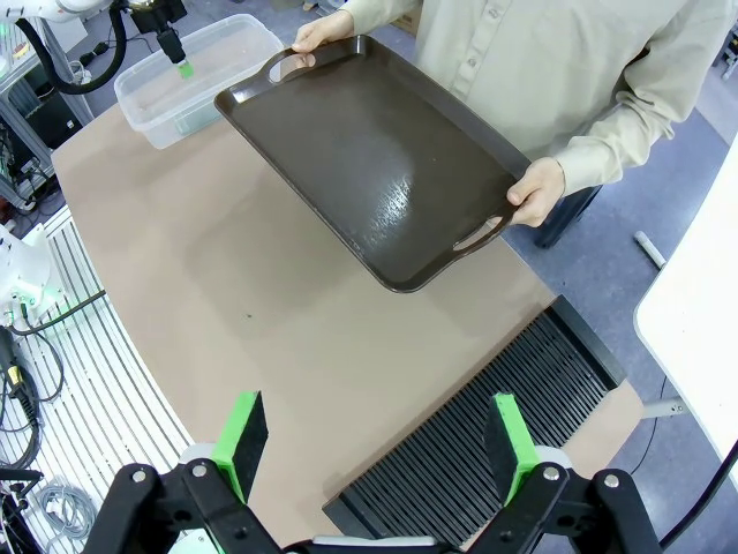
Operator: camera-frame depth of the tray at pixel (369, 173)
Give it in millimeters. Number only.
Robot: 514
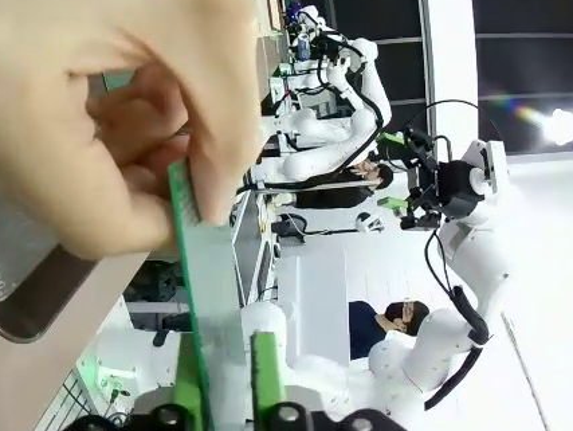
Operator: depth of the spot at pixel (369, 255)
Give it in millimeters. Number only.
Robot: 4737
